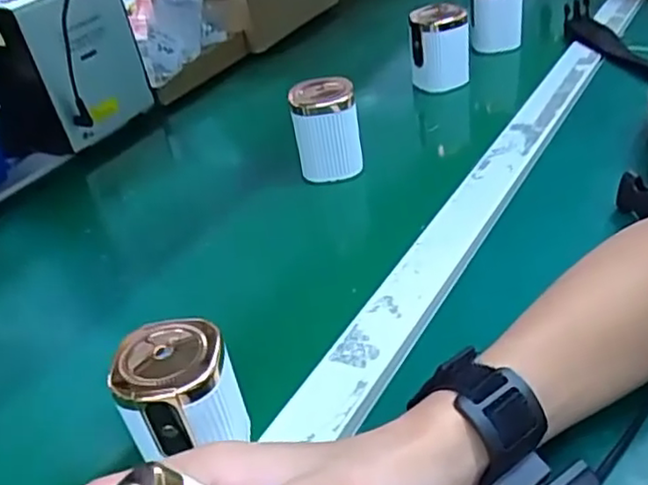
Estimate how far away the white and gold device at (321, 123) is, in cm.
56.7
